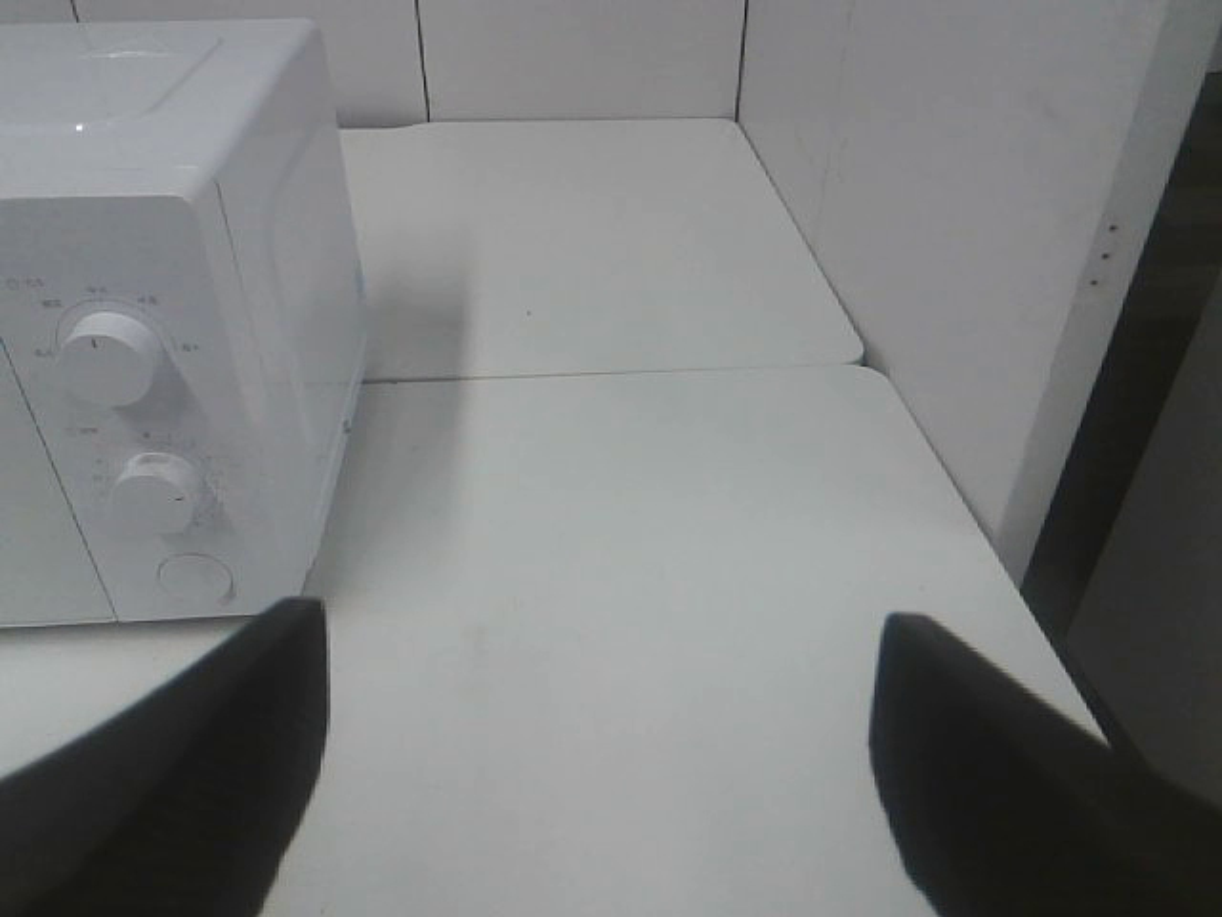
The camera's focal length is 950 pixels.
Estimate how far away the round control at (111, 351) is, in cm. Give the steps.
Actual size ≈ 4.0 cm
Opposite edges: (90, 401), (127, 315)
Size in pixels = √((127 − 90)² + (401 − 315)²) = 94 px
Depth = focal length × actual size ÷ size in pixels = 950 × 4.0 ÷ 94 = 40.4 cm
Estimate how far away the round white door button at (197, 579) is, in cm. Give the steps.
Actual size ≈ 3.5 cm
Opposite edges: (159, 579), (231, 579)
Size in pixels = 231 − 159 = 72 px
Depth = focal length × actual size ÷ size in pixels = 950 × 3.5 ÷ 72 = 46.2 cm
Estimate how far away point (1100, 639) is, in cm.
122.9
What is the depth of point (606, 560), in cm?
56.1
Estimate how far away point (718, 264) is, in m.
0.866
